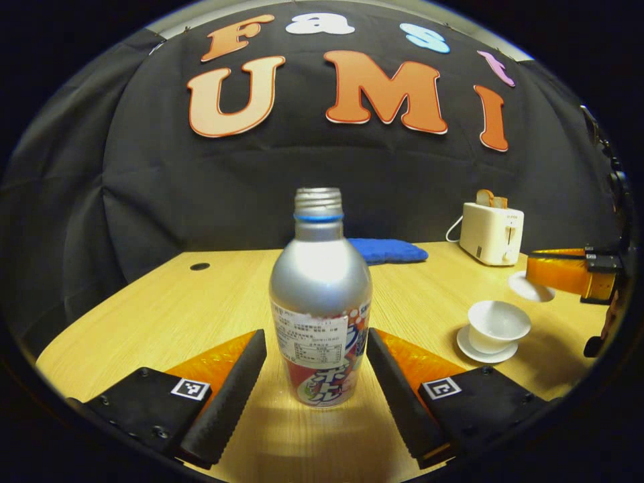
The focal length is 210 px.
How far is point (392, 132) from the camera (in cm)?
45.4
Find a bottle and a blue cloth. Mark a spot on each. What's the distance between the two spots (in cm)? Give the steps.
Bottle: pixel (320, 287), depth ≈ 9.4 cm
Blue cloth: pixel (389, 250), depth ≈ 44.8 cm
Gap in the image plane ≈ 16.7 cm
Depth gap = 44.8 - 9.4 = 35.4 cm
Total distance = √(gap in the image plane² + depth gap²) = √(16.7² + 35.4²) = 39.1 cm
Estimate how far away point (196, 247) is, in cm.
56.3
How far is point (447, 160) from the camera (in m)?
0.492
